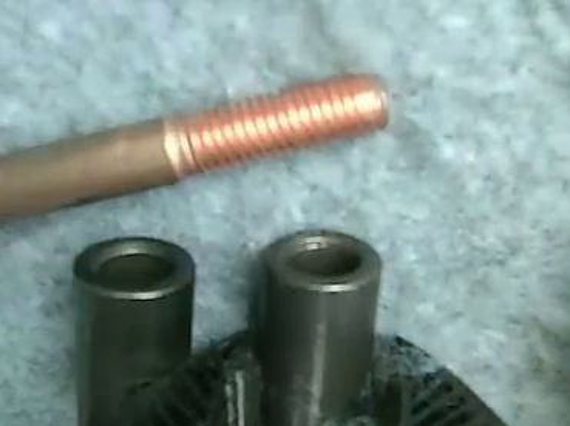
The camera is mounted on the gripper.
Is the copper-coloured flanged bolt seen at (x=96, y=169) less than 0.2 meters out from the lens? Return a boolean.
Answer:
True
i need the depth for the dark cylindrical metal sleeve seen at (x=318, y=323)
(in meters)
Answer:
It's roughly 0.097 meters from the lens.
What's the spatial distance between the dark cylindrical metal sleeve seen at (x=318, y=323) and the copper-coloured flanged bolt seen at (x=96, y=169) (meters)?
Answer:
It's about 0.037 meters.
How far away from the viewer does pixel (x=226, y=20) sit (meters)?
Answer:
It's roughly 0.096 meters from the lens.
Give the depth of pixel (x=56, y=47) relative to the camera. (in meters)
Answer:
Estimated at 0.100 meters.
